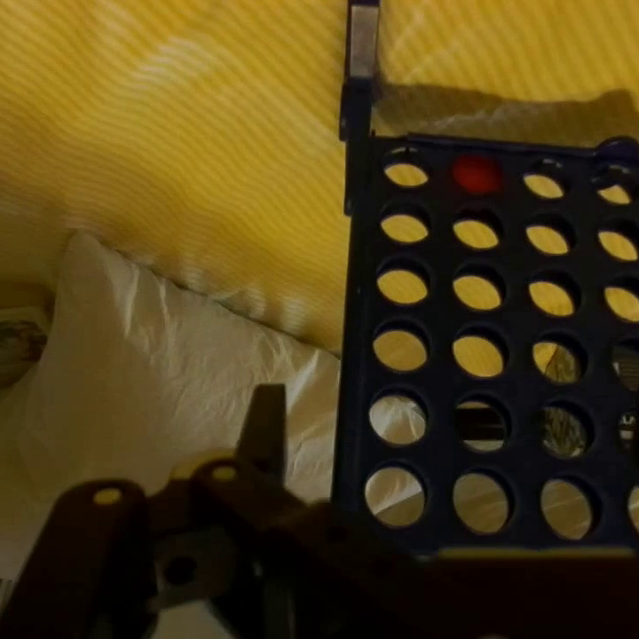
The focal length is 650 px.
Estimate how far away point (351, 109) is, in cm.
31.5
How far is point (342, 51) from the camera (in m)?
0.326
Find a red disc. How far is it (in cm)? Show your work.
Pixel: (477, 174)
Edge pixels: (452, 174), (501, 174)
Apparent size = 501 - 452 = 49 px
True size ≈ 2.5 cm
Depth = focal length · true size / apparent size = 650 · 2.5 / 49 = 33.2 cm
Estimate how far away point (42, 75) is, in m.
0.343
